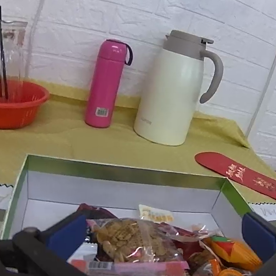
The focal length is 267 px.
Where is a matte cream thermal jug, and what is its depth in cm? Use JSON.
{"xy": [173, 91], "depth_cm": 57.3}
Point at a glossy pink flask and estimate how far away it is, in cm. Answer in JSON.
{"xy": [105, 82], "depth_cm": 55.3}
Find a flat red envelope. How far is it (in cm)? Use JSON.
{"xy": [241, 175], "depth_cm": 57.6}
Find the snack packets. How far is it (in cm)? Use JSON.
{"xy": [144, 245], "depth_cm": 23.4}
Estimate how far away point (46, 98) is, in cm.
48.4
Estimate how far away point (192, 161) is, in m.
0.579
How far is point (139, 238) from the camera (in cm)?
23.5
